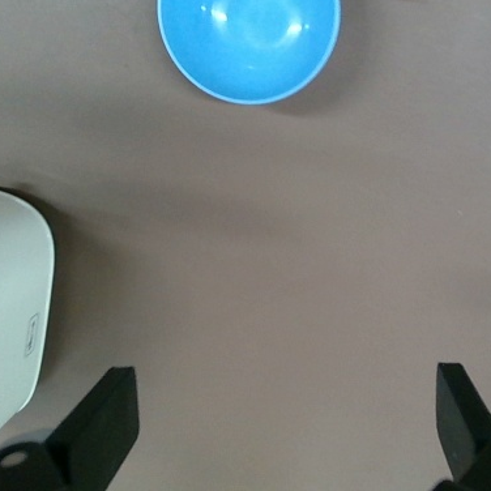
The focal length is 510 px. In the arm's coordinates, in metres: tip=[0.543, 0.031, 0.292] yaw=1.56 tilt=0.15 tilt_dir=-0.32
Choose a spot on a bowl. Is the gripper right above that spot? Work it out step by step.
Bowl: at (248, 0)
Going straight down, the gripper lands at: (324, 176)
Offset right in the picture ≈ -0.058 m
Offset up in the picture ≈ 0.149 m
Picture right, in the arm's axes = (cos(yaw), sin(yaw)) = (cos(1.56), sin(1.56)) = (0.011, 1.000)
Picture up, in the arm's axes = (-sin(yaw), cos(yaw)) = (-1.000, 0.011)
Move = offset right · picture right + offset up · picture up = -0.058 · (0.011, 1.000) + 0.149 · (-1.000, 0.011) = (-0.150, -0.056) m
Goal = tip + move = (0.543, 0.031) + (-0.150, -0.056) = (0.393, -0.025) m
Length of the move = √((-0.150)² + (-0.056)²) = 0.160 m
Lined up (within 0.02 m)? 0.160 ≥ 0.02, so no
